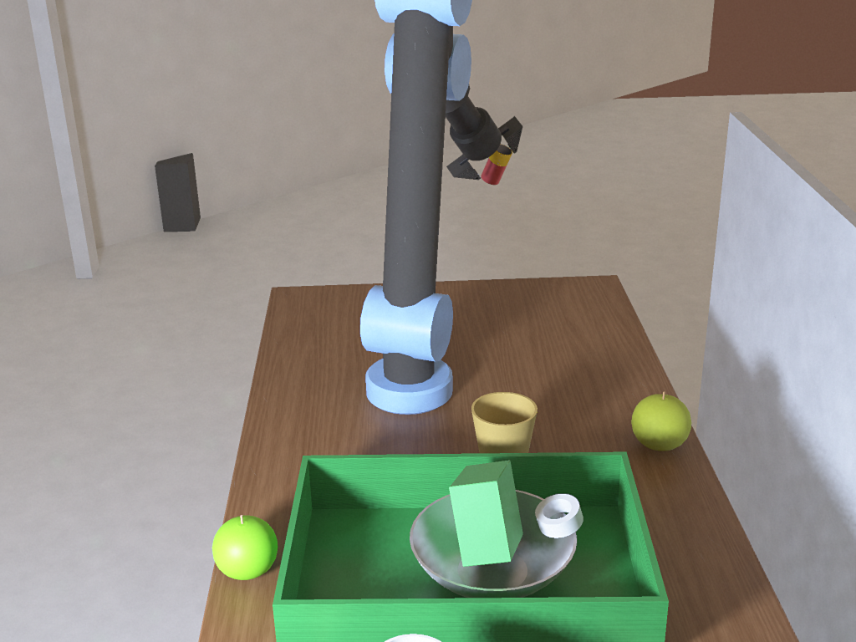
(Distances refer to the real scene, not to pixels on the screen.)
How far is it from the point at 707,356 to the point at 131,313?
6.334 feet

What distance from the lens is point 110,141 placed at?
367.4cm

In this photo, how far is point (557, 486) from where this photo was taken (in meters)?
1.286

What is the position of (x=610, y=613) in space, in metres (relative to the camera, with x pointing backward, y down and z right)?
(-1.046, 0.281, 0.176)

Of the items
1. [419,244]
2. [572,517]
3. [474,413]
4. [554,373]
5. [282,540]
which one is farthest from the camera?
[554,373]

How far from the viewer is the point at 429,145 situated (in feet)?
4.625

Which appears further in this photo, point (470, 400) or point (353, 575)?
point (470, 400)

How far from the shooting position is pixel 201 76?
12.562 feet

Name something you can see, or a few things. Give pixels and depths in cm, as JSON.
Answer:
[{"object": "battery", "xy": [496, 165], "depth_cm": 178.9}, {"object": "cup", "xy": [504, 414], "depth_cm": 139.9}]

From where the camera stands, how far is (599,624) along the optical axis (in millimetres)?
1052

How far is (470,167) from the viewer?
1765 millimetres

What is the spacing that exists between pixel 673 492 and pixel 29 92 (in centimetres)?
278.3

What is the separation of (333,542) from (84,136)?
271.8 cm

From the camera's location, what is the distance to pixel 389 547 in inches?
48.64

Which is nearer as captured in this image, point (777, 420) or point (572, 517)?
point (572, 517)

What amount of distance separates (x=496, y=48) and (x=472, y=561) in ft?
12.842

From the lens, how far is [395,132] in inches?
55.69

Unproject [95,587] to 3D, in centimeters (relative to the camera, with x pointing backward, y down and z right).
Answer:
(-216.2, 53.0, -66.2)
